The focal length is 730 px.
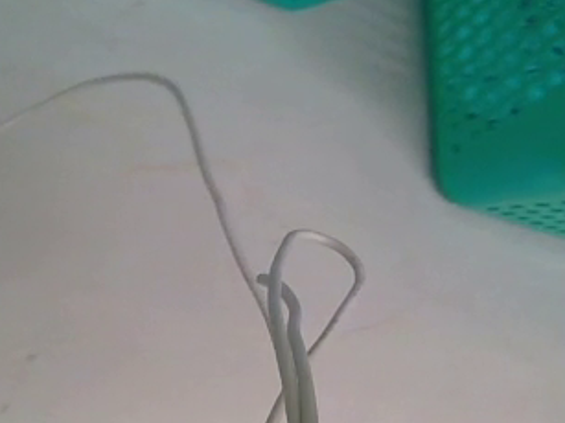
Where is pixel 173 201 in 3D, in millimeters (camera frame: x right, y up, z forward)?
(-38, 3, 257)

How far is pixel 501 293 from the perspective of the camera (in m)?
0.342

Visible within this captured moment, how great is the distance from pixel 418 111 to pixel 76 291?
189 mm

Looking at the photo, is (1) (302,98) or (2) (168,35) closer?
(2) (168,35)

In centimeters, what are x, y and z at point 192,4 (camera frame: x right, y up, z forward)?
(-3.5, 8.1, 28.5)

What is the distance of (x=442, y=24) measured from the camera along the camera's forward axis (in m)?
0.344

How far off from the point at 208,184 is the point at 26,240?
69 mm

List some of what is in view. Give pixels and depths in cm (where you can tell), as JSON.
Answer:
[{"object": "pale table", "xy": [39, 398], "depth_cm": 21.2}, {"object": "white cable", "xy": [201, 149]}]

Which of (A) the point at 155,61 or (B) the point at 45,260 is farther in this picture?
(A) the point at 155,61

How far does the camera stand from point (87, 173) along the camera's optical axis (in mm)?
241

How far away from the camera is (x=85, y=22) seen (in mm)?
257

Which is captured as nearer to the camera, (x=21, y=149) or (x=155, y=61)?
(x=21, y=149)

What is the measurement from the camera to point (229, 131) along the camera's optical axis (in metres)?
0.278

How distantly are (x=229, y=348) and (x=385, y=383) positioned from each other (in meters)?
0.073

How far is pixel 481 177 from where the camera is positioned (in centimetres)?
30.8

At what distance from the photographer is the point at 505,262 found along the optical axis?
351 mm

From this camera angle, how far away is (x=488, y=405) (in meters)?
0.317

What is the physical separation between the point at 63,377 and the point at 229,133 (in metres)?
0.110
